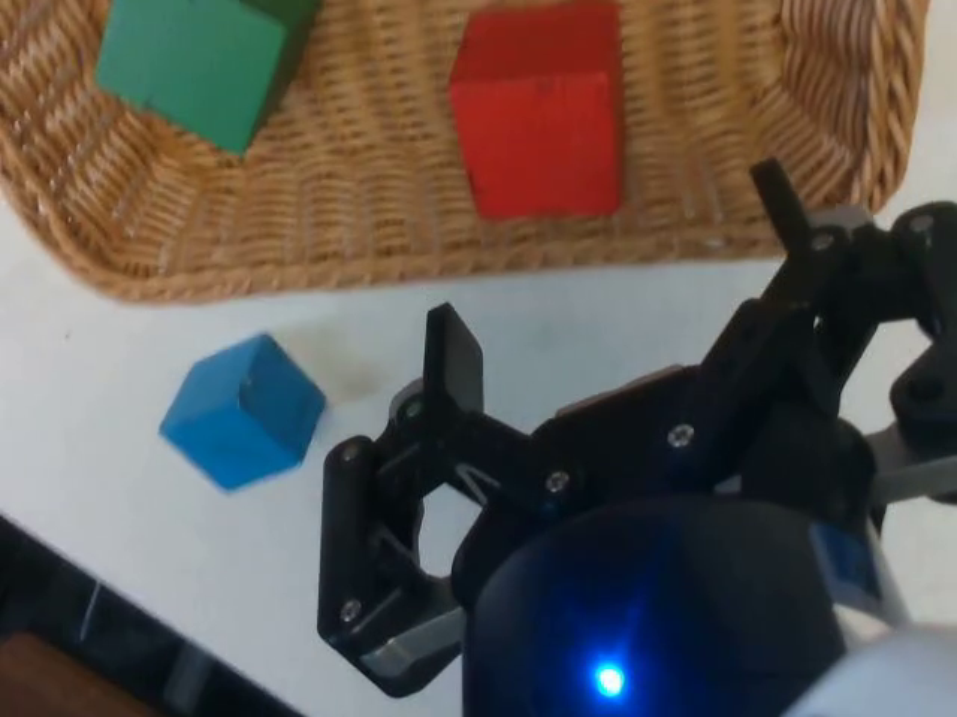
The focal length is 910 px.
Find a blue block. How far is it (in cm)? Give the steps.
Location: (241, 411)
Edge pixels: (196, 465), (296, 364)
Size in pixels = sqrt((296 - 196)^2 + (465 - 364)^2) = 142 px
Real size: about 6.6 cm
Depth = focal length * real size / size in pixels = 910 * 6.6 / 142 = 42.3 cm
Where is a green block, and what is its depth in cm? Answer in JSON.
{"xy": [193, 61], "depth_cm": 27.5}
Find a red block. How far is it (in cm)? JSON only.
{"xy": [539, 108], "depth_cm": 27.3}
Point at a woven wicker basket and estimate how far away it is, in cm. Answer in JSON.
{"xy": [374, 247], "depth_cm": 32.4}
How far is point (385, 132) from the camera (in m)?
0.343
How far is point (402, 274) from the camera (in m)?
0.318
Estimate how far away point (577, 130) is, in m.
0.276
